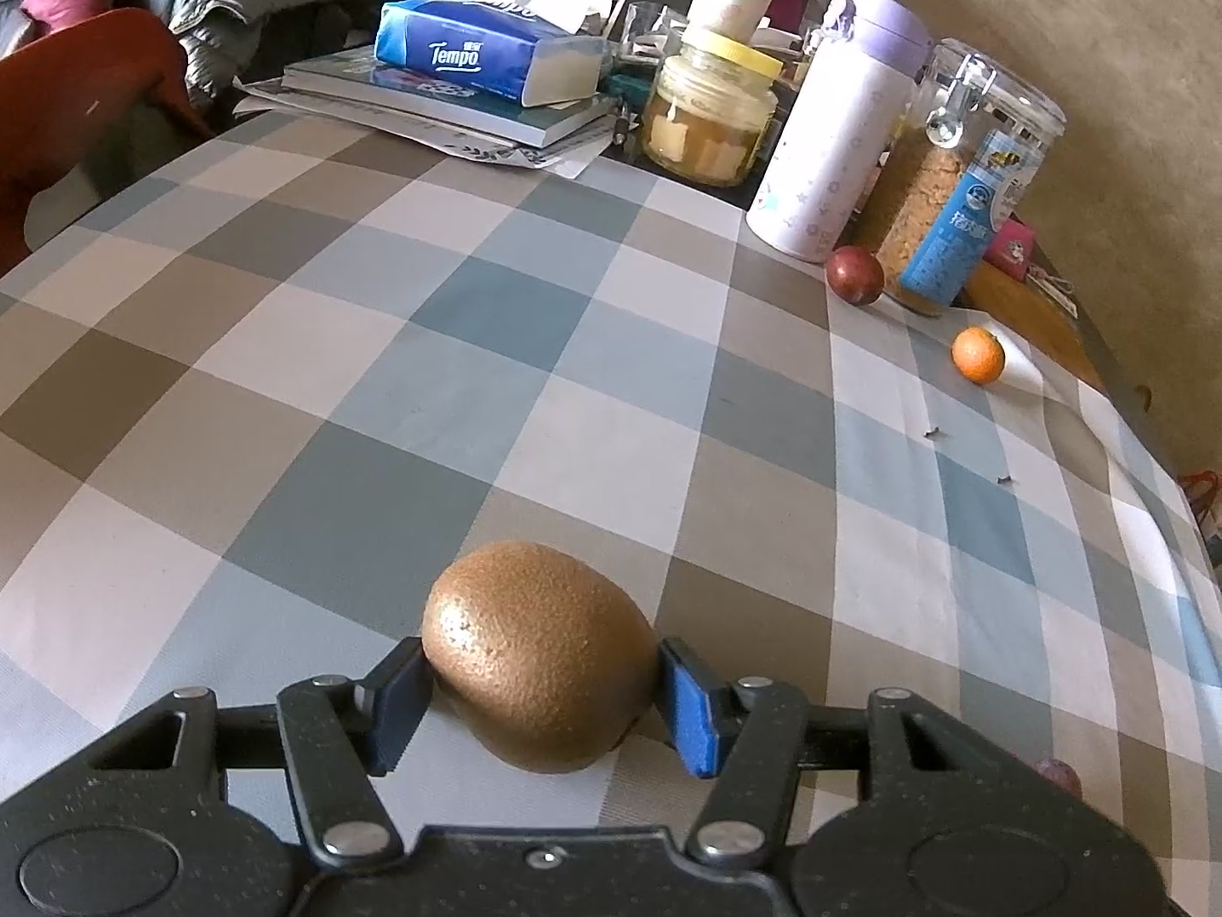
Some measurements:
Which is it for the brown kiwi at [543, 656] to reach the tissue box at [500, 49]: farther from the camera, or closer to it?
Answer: farther
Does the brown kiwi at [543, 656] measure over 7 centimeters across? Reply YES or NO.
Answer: NO
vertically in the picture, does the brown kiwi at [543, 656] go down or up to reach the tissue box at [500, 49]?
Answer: up
